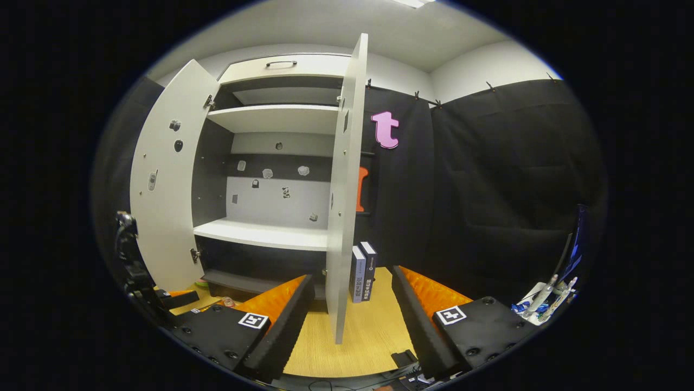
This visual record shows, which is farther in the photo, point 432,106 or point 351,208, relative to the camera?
point 432,106

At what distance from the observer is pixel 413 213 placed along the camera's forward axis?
3.354 feet

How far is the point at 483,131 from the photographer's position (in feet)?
2.300

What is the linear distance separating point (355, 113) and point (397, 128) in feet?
2.980

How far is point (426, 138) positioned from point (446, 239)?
759 millimetres

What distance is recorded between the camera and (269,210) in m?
0.700

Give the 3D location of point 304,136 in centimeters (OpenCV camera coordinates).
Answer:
(-18.9, -31.6, 70.4)

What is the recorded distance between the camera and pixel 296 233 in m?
0.582

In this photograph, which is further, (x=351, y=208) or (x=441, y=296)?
(x=351, y=208)

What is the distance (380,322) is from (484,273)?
2.108 feet

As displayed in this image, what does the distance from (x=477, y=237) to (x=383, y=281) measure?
594 millimetres

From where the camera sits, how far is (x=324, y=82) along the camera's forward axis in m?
0.475

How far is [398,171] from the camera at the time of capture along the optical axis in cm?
99.5

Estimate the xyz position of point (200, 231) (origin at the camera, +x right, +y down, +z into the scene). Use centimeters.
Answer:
(-46.8, 11.2, 39.4)

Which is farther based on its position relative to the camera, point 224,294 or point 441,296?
point 224,294

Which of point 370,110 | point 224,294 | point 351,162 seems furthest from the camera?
point 370,110

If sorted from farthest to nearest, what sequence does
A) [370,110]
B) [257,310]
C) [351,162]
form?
[370,110], [351,162], [257,310]

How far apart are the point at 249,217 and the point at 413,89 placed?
1.503 m

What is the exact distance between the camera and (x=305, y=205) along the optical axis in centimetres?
73.0

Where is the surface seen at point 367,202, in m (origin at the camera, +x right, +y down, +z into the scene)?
(0.114, 0.019, 0.980)

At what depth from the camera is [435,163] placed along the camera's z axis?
3.419ft

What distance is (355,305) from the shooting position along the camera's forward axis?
61.9 cm

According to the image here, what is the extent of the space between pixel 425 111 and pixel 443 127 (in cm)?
19.1
